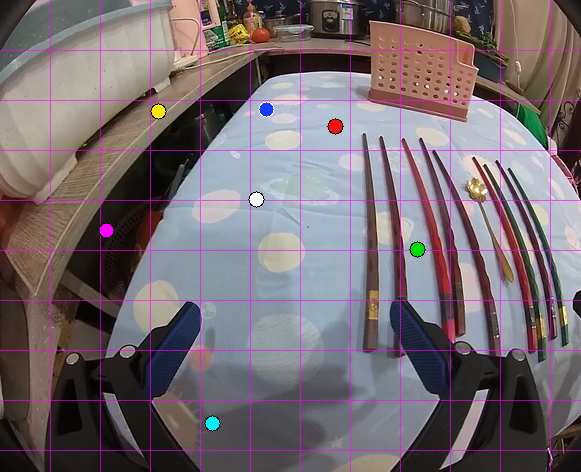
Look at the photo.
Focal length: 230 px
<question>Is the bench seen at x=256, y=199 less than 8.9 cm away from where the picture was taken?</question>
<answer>No.</answer>
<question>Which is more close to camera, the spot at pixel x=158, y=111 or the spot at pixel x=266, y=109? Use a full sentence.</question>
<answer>In the depth comparison of the spot at pixel x=158, y=111 and the spot at pixel x=266, y=109, the closer one is the spot at pixel x=158, y=111.</answer>
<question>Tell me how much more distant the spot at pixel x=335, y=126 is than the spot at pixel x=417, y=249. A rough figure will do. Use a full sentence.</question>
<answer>Along the viewing axis, the spot at pixel x=335, y=126 lies beyond the spot at pixel x=417, y=249 by 12 cm.</answer>
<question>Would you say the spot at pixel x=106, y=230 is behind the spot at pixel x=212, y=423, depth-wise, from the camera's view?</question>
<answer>Yes.</answer>
